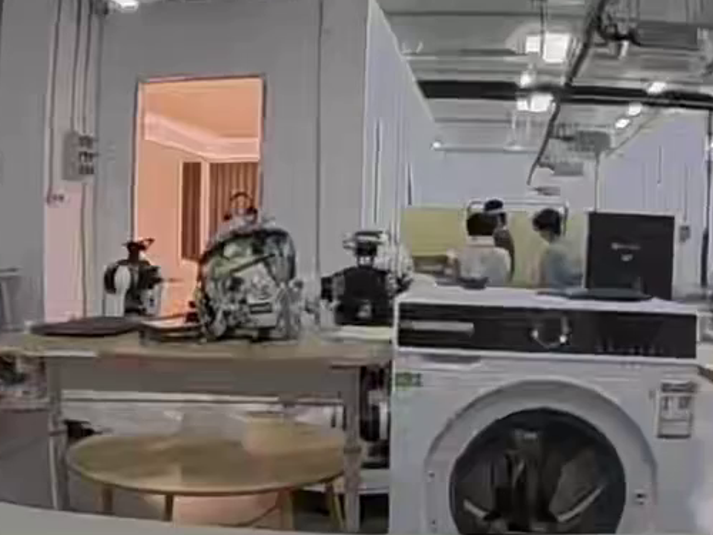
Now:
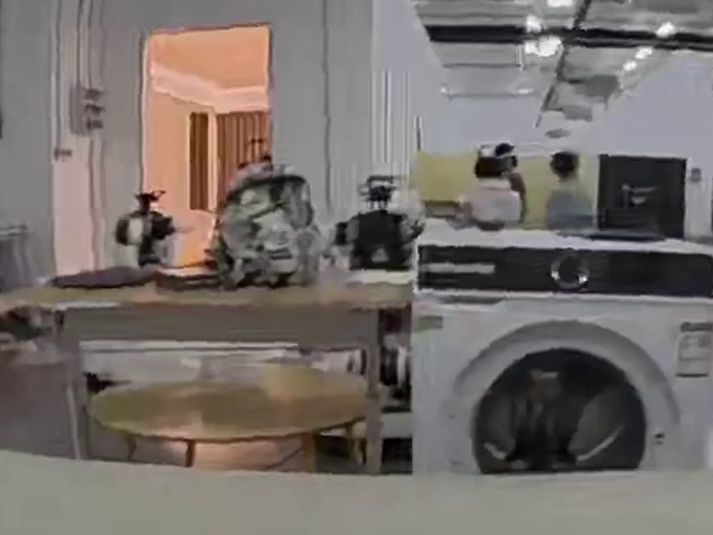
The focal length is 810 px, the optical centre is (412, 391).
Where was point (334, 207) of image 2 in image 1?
[321, 261]
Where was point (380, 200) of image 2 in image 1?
[366, 255]
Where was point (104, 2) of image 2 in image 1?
[101, 49]
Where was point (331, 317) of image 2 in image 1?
[313, 372]
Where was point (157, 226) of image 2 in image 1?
[144, 275]
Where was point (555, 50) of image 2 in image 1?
[547, 107]
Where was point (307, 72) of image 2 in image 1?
[299, 124]
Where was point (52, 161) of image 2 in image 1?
[43, 206]
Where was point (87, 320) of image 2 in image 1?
[69, 368]
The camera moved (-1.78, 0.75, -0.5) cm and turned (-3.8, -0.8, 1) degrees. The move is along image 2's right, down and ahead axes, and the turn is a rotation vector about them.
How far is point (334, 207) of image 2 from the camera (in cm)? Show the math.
Same point in image 1: (321, 261)
Lens distortion: small
Corrected for the turn = (321, 261) rotated by (3.8, 0.8, -1) degrees = (329, 207)
Disparity in x = 329 − 334 = -5 px, too small to triangulate
Depth by eye ≈ 641.6 cm
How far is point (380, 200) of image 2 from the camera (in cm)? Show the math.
Same point in image 1: (366, 255)
Lens distortion: small
Corrected for the turn = (366, 255) rotated by (3.8, 0.8, -1) degrees = (374, 200)
Disparity in x = 374 − 380 = -6 px, too small to triangulate
Depth by eye ≈ 297.2 cm
